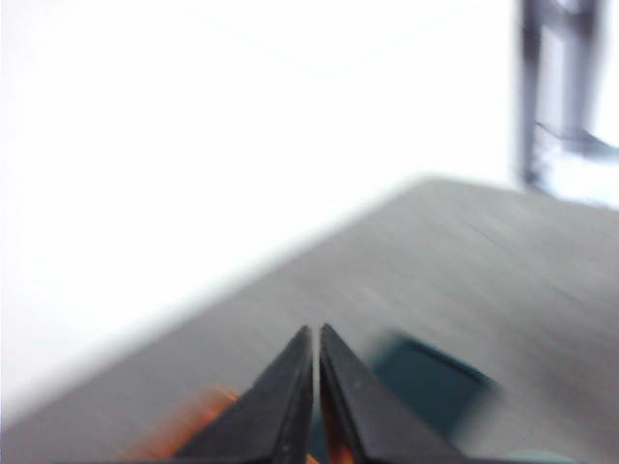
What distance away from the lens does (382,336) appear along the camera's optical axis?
68.5 centimetres

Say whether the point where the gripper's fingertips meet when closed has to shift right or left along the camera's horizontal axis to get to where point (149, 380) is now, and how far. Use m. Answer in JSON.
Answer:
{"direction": "left", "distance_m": 0.254}

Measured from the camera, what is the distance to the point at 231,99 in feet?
2.628

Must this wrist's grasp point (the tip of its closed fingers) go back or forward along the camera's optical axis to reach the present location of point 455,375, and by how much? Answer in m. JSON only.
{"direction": "forward", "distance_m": 0.474}

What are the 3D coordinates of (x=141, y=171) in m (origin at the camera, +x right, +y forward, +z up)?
(-0.286, 0.719, 0.100)

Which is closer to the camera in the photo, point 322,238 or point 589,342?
point 589,342

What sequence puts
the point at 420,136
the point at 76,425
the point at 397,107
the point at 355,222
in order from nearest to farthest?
the point at 76,425, the point at 355,222, the point at 397,107, the point at 420,136

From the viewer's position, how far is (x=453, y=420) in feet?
1.761

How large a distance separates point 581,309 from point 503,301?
11.2 cm

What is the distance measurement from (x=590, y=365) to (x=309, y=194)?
0.623 m

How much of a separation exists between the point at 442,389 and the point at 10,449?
1.901 feet

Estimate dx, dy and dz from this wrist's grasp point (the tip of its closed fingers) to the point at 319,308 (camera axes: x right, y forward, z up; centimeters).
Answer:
(0.4, 64.3, -10.4)

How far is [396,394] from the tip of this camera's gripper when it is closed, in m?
0.505

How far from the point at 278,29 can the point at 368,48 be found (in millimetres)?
257

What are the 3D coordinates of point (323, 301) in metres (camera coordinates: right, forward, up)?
(0.012, 0.786, -0.123)

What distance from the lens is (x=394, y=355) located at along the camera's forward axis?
0.644 meters

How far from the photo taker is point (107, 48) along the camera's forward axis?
0.636 metres

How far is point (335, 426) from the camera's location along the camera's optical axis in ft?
0.308

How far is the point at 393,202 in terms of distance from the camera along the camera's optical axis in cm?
111.8

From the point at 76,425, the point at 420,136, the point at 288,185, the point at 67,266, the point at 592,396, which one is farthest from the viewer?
the point at 420,136

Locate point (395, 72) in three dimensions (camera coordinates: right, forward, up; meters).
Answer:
(0.192, 1.080, 0.392)

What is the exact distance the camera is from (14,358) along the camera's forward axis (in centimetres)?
64.3

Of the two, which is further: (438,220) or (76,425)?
(438,220)

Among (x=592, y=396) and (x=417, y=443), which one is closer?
(x=417, y=443)

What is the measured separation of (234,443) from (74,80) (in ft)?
2.235

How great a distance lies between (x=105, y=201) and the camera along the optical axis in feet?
2.262

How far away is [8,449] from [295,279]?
50.2cm
